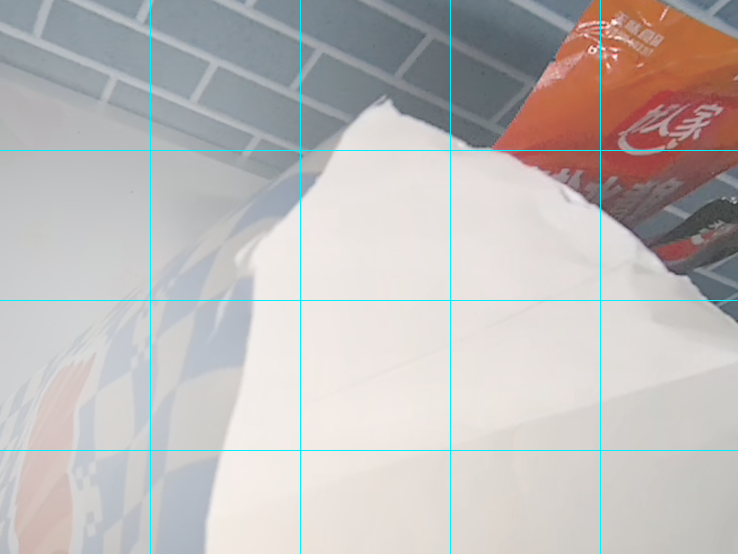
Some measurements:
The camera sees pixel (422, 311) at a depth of 21 cm.
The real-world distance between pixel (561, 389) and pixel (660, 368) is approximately 3 cm.
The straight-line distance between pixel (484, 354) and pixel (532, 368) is 2 cm.
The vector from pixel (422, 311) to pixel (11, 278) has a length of 32 cm.
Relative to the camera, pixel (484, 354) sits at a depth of 24 cm.
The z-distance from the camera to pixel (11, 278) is 44 cm.
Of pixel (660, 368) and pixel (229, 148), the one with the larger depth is pixel (229, 148).
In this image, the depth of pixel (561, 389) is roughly 27 cm.
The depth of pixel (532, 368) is 25 cm.
